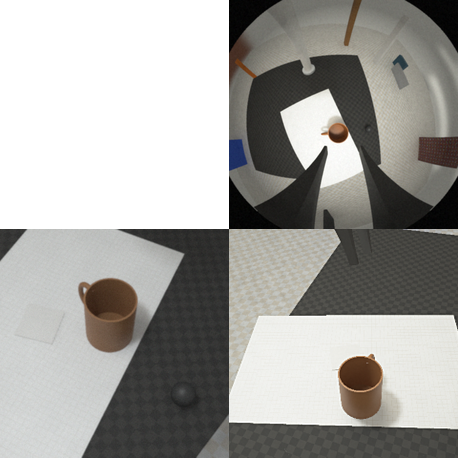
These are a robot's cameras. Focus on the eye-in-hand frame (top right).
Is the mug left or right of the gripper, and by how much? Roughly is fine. 3 cm to the left.
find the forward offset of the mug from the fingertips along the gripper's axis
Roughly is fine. 33 cm.
